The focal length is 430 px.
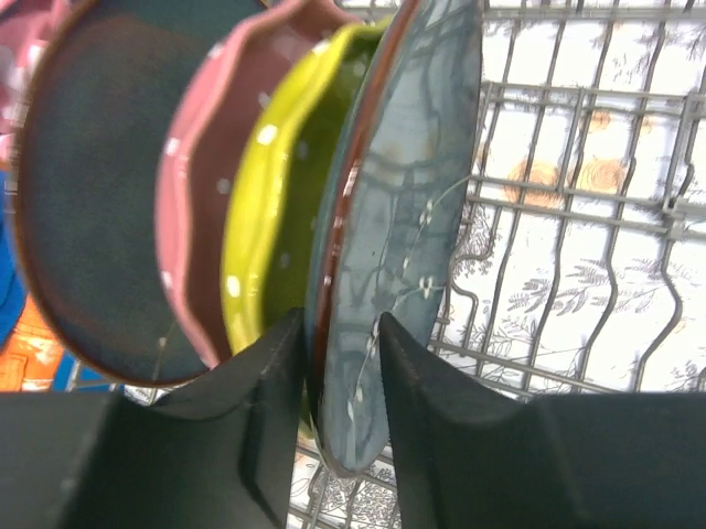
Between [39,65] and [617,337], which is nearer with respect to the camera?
[39,65]

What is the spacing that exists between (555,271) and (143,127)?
0.250 m

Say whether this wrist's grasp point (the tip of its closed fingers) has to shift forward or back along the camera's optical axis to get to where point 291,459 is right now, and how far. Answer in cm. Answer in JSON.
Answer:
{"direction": "back", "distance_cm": 3.5}

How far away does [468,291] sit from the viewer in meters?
0.291

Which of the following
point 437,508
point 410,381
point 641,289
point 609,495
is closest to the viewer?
point 609,495

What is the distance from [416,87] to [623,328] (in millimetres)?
214

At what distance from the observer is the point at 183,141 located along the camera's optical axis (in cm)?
14.1

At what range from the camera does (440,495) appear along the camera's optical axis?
2.41 inches

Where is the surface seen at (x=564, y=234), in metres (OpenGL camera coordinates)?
(0.140, 0.022, -0.275)

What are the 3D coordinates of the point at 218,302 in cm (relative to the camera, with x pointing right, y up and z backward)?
(-4.7, -1.3, -16.1)

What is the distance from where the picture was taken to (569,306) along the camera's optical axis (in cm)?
27.1

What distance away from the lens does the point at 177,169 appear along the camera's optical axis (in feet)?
0.460

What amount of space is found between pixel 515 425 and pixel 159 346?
0.739 ft

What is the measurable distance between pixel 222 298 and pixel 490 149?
0.228 metres

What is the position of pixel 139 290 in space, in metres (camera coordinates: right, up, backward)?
(-0.103, -0.011, -0.217)

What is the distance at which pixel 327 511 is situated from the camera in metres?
0.300

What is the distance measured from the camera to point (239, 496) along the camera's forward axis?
6.6 cm

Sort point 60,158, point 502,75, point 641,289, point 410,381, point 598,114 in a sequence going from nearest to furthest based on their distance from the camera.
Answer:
point 410,381 → point 60,158 → point 641,289 → point 598,114 → point 502,75

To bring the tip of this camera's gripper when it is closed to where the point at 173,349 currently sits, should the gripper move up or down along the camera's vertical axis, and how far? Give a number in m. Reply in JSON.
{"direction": "down", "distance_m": 0.027}

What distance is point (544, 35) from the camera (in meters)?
0.298

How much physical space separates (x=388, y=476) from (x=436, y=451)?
0.866 feet

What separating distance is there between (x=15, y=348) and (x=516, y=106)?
436 millimetres

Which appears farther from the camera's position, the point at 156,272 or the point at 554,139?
the point at 554,139

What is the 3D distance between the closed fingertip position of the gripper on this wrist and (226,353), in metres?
0.054

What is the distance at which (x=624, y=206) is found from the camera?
26.6cm

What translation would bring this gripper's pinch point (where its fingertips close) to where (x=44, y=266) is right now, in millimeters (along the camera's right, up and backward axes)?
(-111, 19, -10)
